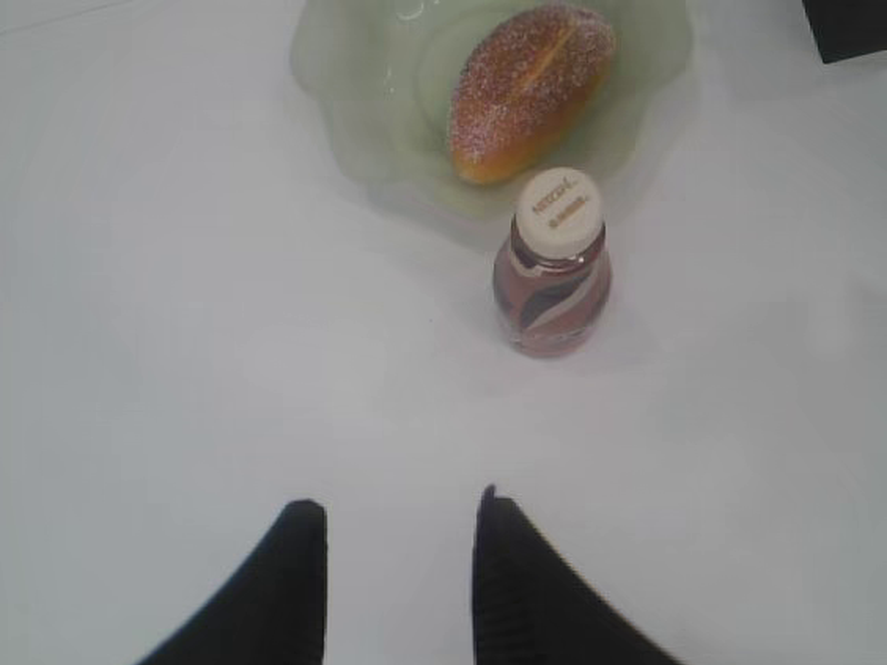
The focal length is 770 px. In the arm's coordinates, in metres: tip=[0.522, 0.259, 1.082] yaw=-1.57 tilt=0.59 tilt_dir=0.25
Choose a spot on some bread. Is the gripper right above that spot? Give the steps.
Bread: pixel (535, 71)
Spot straight below the gripper: (482, 523)
Gap right in the picture ≈ 0.033 m
Gap up in the picture ≈ 0.233 m
Picture right, in the arm's axes = (cos(yaw), sin(yaw)) = (cos(-1.57), sin(-1.57)) = (0.001, -1.000)
Picture up, in the arm's axes = (-sin(yaw), cos(yaw)) = (1.000, 0.001)
Move = gap right × picture right + gap up × picture up = 0.033 × (0.001, -1.000) + 0.233 × (1.000, 0.001) = (0.233, -0.033) m
Goal = tip + move = (0.522, 0.259) + (0.233, -0.033) = (0.755, 0.226) m
Length of the move = √(0.233² + (-0.033)²) = 0.235 m
Lined up (within 0.02 m)? 0.235 ≥ 0.02, so no
